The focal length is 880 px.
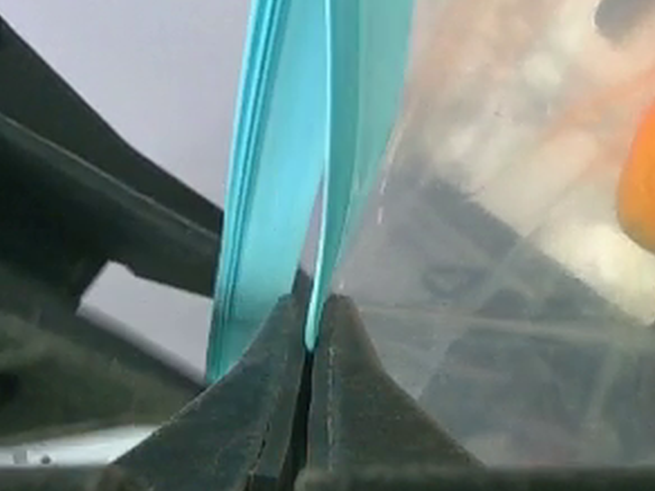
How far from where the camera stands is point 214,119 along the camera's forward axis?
2.452 ft

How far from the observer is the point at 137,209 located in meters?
0.163

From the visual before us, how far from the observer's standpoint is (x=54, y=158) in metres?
0.164

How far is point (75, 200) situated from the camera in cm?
17.2

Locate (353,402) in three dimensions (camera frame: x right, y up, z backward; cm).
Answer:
(0.3, -1.7, -9.7)

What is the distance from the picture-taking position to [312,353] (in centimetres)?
11.7

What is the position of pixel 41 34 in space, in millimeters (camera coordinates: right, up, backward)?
(-224, 165, -688)

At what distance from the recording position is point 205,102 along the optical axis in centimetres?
74.0

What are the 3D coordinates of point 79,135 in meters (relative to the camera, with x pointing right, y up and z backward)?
(-0.046, 0.021, -0.165)

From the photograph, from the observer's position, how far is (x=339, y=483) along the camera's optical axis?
0.035 m

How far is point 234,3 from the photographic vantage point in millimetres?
715

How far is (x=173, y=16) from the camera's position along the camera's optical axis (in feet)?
2.323
